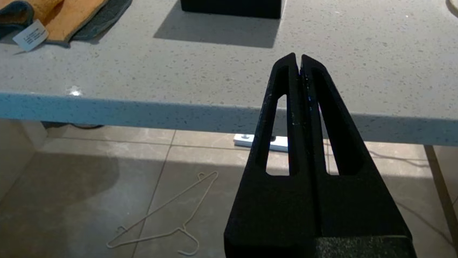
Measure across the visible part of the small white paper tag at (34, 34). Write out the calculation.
Real size ≈ 3.0 cm
Endpoints: (19, 46), (44, 27)
Apparent size = √((44 - 19)² + (46 - 27)²) = 31 px
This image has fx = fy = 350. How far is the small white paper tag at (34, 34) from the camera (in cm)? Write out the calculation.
Depth = focal length · real size / apparent size = 350 · 3.0 / 31 = 33.9 cm
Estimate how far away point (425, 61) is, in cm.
37.9
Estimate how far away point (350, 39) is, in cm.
40.7
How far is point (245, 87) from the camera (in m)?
0.338
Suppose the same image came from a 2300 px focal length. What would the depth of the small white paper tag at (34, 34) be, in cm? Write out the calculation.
Depth = focal length · real size / apparent size = 2300 · 3.0 / 31 = 222.6 cm
